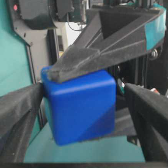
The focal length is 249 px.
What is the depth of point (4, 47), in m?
0.539
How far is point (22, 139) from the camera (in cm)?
12.3
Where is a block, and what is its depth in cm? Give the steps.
Location: (81, 110)
Edge pixels: (49, 107), (115, 96)
Span in the image = √((115 - 49)² + (107 - 96)²) = 67 px
Real span ≈ 4.1 cm
Distance = focal length × real span / span in the image = 249 × 4.1 / 67 = 15.2 cm
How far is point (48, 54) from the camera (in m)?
0.730
